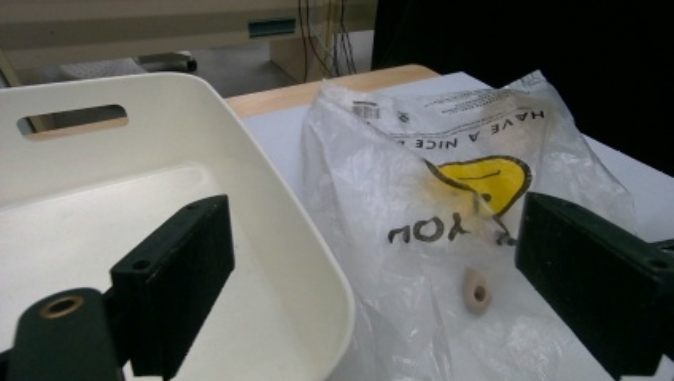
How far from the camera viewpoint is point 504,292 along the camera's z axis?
0.862 feet

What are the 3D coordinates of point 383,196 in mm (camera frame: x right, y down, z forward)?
(45, 5, 334)

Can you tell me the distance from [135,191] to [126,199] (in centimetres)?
1.1

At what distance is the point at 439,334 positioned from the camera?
0.234 m

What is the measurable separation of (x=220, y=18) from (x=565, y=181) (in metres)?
1.352

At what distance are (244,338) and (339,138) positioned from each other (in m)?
0.235

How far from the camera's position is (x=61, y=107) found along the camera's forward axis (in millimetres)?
259

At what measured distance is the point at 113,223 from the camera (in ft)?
0.905

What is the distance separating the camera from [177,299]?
0.071 m

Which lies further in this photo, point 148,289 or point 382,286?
point 382,286

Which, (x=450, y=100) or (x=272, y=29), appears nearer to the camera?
(x=450, y=100)

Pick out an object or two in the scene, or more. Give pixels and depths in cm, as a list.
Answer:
- tub wall (302, 262): 18.8 cm

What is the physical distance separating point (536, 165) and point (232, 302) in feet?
0.983

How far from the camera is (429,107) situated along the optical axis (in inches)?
17.17

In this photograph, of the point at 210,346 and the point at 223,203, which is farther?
the point at 210,346

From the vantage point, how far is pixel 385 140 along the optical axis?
1.265 ft

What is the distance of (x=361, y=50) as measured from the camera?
5.791ft

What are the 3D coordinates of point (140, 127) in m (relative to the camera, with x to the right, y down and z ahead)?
(-0.169, -0.054, 0.294)
